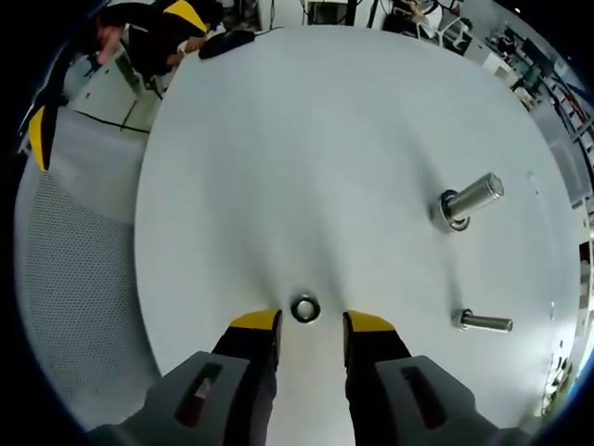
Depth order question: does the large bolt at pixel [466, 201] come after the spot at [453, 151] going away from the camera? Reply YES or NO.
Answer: NO
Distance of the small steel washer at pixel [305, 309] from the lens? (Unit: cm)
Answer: Approximately 12.4 cm.
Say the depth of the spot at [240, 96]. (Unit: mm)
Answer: Around 181 mm.
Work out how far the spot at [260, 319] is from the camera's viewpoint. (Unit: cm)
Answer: 8.8 cm or so.
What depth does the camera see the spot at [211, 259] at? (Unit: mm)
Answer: I'd say 133 mm.
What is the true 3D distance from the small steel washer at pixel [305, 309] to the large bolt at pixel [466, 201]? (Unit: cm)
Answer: I'd say 13.7 cm.
